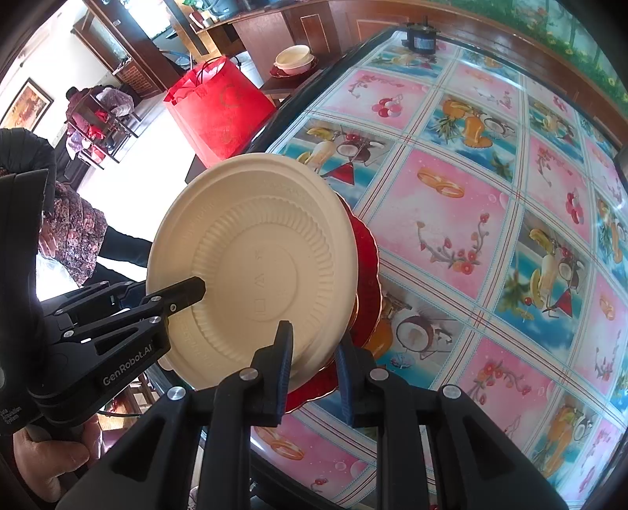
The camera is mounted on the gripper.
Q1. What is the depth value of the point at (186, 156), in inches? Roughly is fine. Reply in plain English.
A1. The depth of the point at (186, 156) is 59 inches.

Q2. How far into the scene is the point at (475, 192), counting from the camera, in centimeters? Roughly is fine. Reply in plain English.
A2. The camera is separated from the point at (475, 192) by 20 centimeters.

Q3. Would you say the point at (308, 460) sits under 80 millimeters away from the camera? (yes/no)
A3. no

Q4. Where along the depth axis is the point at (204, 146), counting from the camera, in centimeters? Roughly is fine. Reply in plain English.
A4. In this image, the depth of the point at (204, 146) is roughly 52 centimeters.

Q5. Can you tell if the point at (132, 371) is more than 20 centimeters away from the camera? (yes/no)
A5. no

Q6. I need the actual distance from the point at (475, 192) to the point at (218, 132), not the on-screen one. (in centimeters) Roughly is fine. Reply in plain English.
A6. Taking depth into account, the point at (475, 192) and the point at (218, 132) are 55 centimeters apart.

